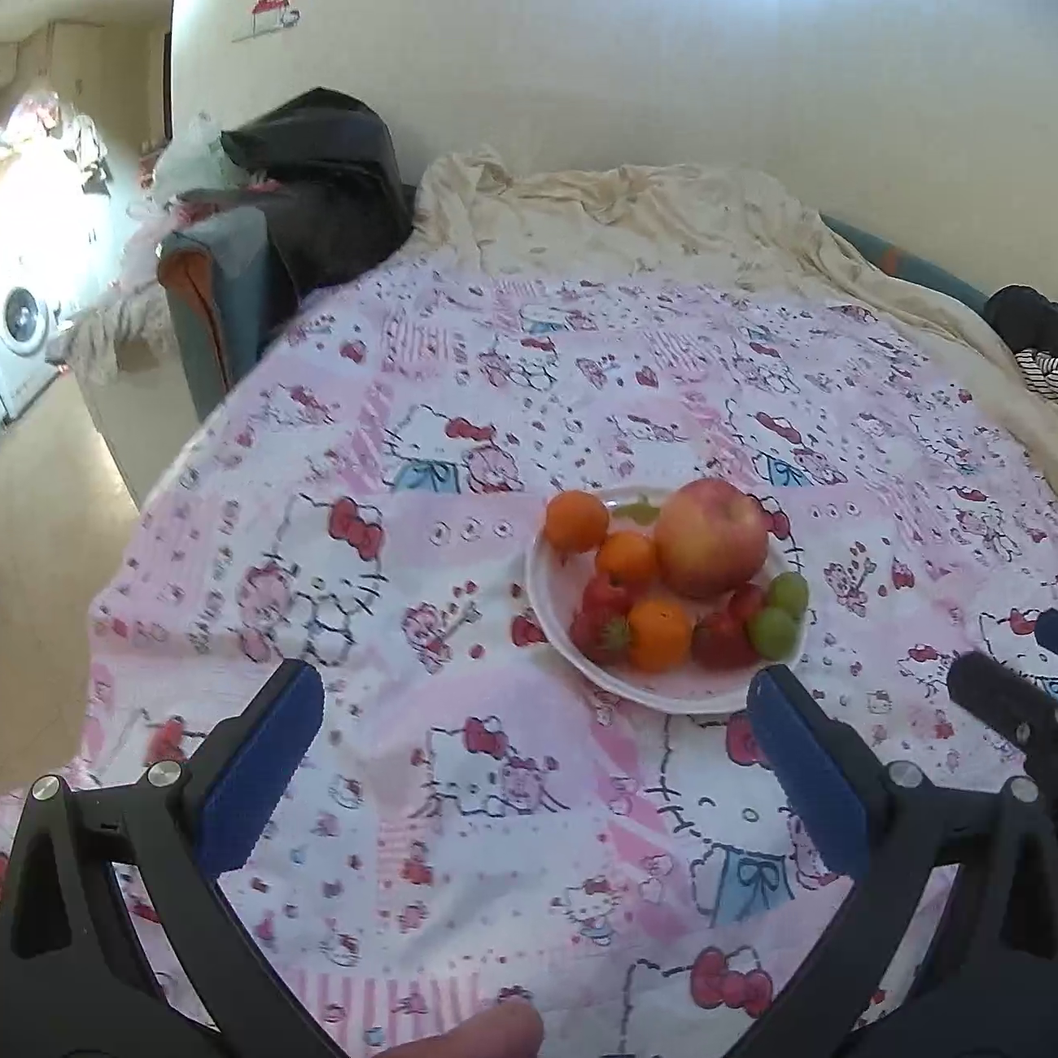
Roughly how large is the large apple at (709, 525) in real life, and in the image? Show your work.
True size ≈ 7.7 cm
Opposite edges: (699, 479), (725, 592)
Size in the image = √((725 - 699)² + (592 - 479)²) = 116 px
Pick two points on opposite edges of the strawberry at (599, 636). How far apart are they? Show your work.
True size ≈ 3.5 cm
Opposite edges: (569, 631), (628, 642)
Size in the image = √((628 - 569)² + (642 - 631)²) = 60 px
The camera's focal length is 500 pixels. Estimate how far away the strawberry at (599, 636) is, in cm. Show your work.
Depth = focal length × true size / size in the image = 500 × 3.5 / 60 = 29.2 cm
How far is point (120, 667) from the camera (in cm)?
22.4
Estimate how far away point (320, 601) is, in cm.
29.5
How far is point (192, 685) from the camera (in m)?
0.228
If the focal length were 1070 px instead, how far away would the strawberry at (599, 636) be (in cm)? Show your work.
Depth = focal length × true size / size in the image = 1070 × 3.5 / 60 = 62.4 cm
